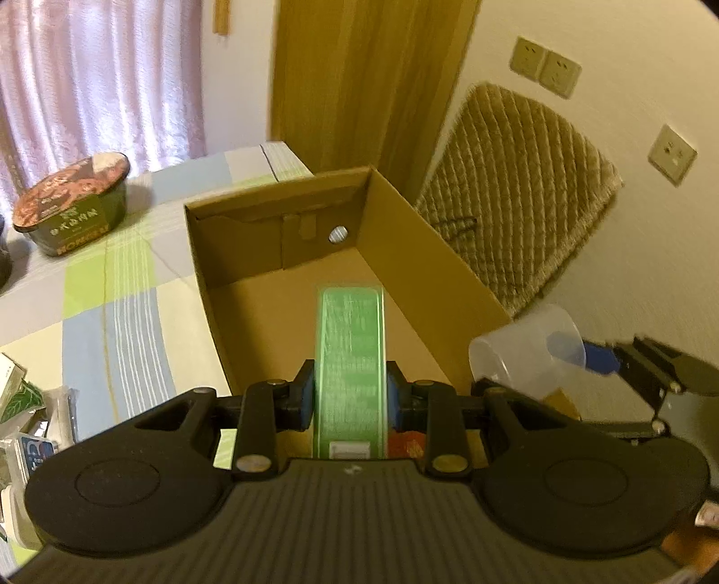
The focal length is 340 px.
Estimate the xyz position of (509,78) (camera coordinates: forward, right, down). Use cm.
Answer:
(62.1, 37.5, -49.6)

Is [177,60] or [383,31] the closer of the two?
[383,31]

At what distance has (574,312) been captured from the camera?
70.1cm

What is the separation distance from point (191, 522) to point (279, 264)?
0.39 metres

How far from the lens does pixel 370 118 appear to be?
2.368 feet

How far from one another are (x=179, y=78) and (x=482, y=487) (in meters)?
1.50

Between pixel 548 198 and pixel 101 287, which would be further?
pixel 548 198

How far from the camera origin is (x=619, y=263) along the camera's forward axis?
0.56 meters

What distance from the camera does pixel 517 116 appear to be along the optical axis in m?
0.61

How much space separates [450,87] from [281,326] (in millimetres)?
779

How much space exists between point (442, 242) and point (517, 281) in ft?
1.66

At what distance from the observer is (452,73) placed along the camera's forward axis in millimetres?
725

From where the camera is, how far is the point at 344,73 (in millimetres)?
590

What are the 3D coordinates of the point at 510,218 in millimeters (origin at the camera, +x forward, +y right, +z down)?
(698, 362, -157)

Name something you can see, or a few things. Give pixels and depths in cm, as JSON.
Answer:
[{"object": "open cardboard box", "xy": [432, 251], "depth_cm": 32.3}, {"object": "green box", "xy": [351, 360], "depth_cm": 12.7}, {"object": "checked cloth", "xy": [113, 287], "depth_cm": 36.0}]

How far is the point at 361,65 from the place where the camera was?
0.59 metres

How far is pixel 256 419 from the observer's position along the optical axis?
7.8 cm

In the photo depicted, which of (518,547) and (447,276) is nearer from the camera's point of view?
(518,547)
